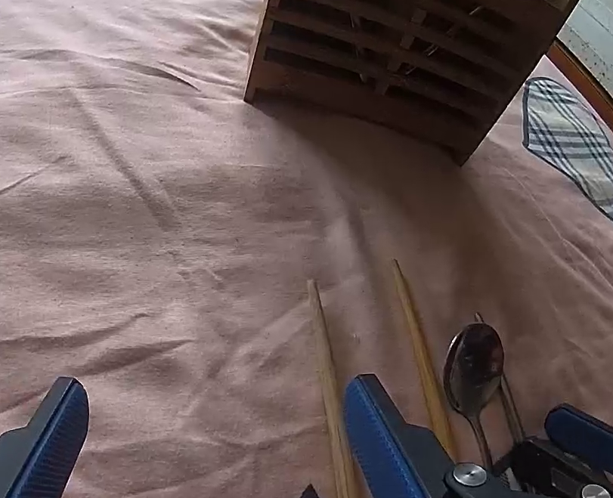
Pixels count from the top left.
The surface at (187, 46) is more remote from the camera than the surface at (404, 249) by 44 millimeters.
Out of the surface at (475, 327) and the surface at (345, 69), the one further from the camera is the surface at (345, 69).
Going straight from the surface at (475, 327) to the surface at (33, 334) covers 178 millimeters.
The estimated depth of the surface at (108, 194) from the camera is 188 millimeters.
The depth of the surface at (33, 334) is 144 millimeters.
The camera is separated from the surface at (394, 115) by 275 millimeters.
